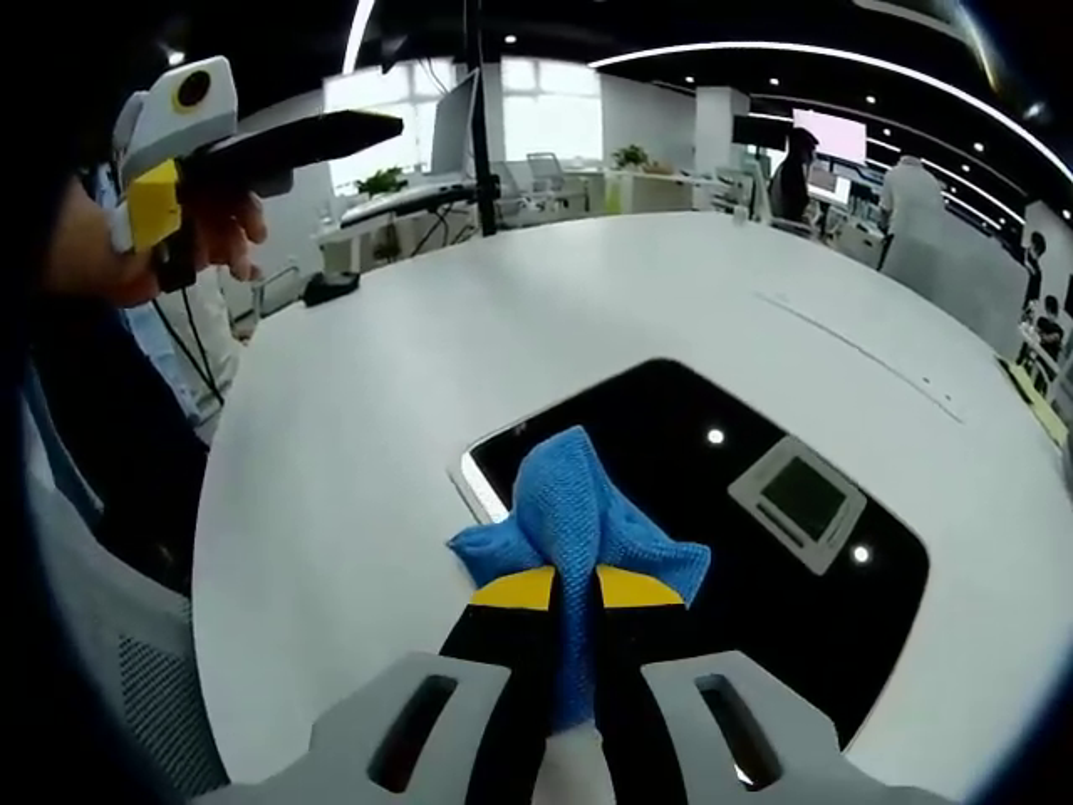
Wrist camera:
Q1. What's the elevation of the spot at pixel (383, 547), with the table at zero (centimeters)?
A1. Its height is 0.0 cm.

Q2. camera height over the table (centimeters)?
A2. The camera is at 13.9 cm.

